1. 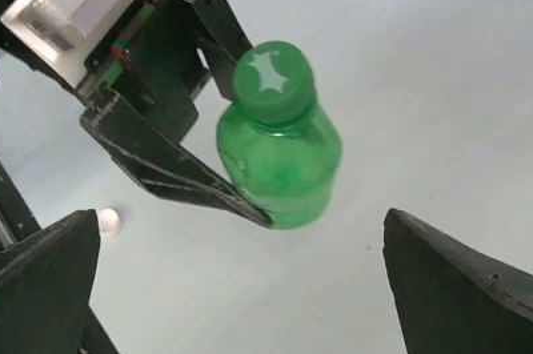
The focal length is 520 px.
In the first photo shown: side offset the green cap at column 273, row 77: 1.2 centimetres right
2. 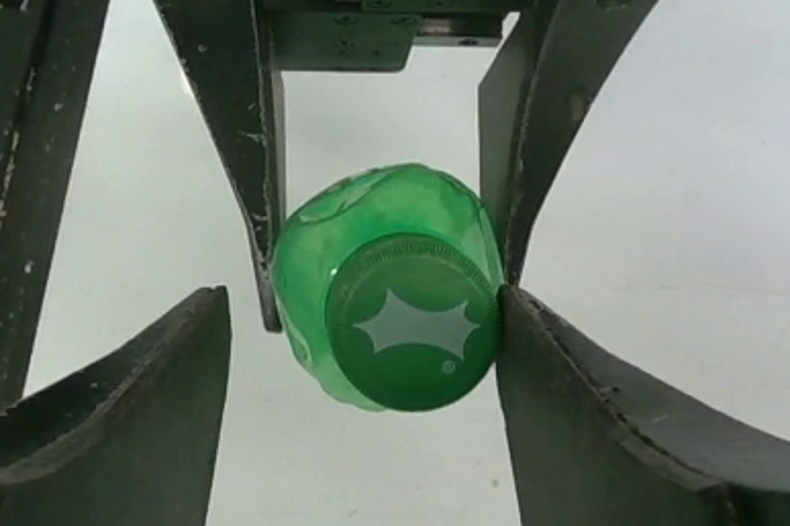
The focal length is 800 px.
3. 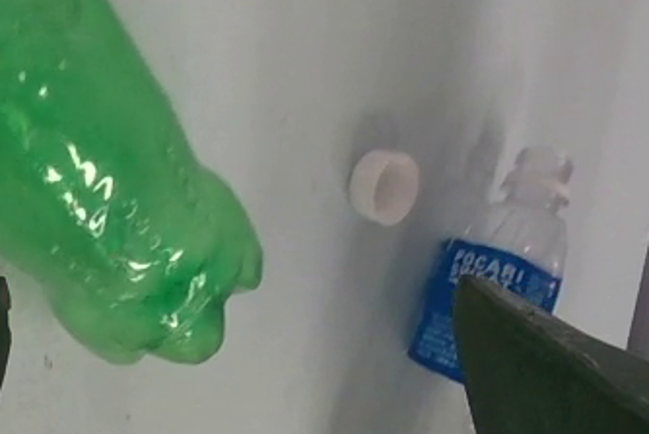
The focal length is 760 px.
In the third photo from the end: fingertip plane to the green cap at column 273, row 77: 6.2 centimetres
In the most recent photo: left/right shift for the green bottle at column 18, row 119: 4.6 centimetres left
